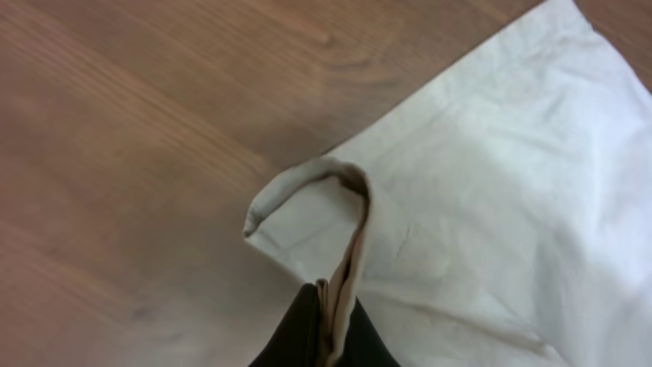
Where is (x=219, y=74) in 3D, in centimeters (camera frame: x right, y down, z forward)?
(-9.3, -9.5, 28.6)

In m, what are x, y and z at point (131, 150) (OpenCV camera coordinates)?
(-0.169, -0.029, 0.284)

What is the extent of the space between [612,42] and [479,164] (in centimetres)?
16.2

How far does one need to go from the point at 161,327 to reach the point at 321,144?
21.0cm

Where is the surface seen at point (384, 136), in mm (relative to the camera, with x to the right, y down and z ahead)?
(50, -42, 287)

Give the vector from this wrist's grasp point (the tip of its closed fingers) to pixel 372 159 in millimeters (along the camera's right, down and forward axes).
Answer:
(40, -55, 190)

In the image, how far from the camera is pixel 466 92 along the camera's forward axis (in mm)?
288

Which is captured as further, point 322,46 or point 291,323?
point 322,46

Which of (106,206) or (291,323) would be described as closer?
(291,323)

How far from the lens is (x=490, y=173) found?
0.934 ft

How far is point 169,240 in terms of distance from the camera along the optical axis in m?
0.284

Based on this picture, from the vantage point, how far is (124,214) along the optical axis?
0.930 feet

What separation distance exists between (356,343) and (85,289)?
12.32 inches

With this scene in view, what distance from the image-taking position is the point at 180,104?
11.23 inches

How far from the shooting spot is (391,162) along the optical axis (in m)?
0.286

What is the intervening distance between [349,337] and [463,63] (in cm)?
28.6

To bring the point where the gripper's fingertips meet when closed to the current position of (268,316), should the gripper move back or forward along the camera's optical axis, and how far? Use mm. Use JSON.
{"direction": "forward", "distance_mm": 189}

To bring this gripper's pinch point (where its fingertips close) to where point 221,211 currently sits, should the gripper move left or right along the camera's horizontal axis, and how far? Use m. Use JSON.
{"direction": "left", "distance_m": 0.090}

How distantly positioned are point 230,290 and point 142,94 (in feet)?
0.610

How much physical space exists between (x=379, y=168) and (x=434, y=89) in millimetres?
85

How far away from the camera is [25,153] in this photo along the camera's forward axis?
0.928 feet

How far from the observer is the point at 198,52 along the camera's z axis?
286mm

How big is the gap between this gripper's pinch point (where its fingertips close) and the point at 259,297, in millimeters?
207

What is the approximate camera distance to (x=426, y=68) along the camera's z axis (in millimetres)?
288

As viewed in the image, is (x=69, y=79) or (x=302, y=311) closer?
(x=302, y=311)
